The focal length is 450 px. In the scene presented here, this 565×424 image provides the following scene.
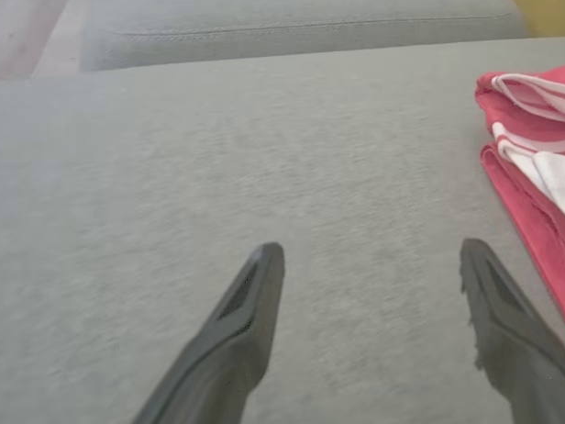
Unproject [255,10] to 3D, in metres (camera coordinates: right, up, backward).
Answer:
(-0.028, 0.219, -0.502)

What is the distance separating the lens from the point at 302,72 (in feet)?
1.030

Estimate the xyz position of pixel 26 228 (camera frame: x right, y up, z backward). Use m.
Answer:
(-0.103, -0.007, -0.203)

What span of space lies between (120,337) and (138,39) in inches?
16.00

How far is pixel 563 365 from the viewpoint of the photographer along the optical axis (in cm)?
6.5

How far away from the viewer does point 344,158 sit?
22.1 centimetres

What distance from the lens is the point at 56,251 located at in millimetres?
191

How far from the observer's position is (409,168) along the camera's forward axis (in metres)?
0.211

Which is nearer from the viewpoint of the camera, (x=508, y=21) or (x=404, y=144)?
(x=404, y=144)

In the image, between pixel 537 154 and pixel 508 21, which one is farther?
pixel 508 21

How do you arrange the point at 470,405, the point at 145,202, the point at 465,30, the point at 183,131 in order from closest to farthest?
the point at 470,405 → the point at 145,202 → the point at 183,131 → the point at 465,30

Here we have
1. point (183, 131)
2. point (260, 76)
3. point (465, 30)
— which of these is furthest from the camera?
point (465, 30)

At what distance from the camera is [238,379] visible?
0.080 metres

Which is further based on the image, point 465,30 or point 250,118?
point 465,30

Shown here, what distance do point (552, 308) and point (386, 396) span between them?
0.070m

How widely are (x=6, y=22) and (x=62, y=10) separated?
0.158m

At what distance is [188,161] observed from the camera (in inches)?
9.06

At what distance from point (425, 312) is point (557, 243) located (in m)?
0.062

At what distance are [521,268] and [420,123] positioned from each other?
10.9cm

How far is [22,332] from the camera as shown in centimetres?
16.4

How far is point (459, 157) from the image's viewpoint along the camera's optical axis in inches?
8.49

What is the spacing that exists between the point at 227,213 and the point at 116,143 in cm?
8.6

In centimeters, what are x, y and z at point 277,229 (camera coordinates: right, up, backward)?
(-0.2, -0.7, -18.9)
